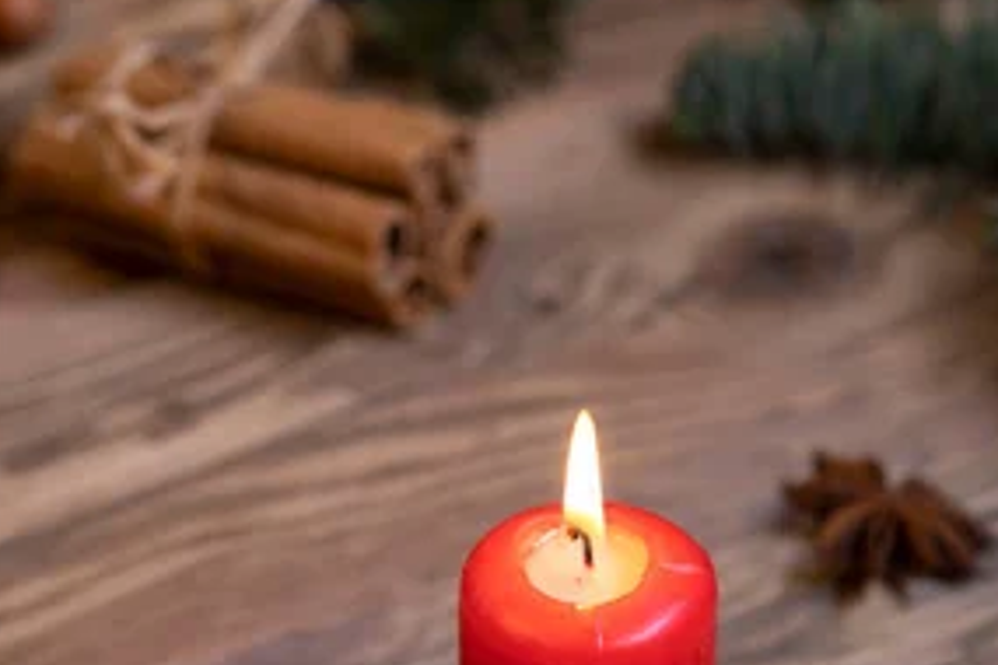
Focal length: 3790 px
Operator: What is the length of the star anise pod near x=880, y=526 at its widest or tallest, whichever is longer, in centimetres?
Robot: 3 cm.
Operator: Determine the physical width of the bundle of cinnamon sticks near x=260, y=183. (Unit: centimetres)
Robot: 4 cm.
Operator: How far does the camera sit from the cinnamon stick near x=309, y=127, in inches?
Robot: 26 in.
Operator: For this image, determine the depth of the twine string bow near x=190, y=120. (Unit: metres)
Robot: 0.68 m.
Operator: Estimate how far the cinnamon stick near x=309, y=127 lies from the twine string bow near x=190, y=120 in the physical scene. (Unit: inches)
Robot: 1 in.
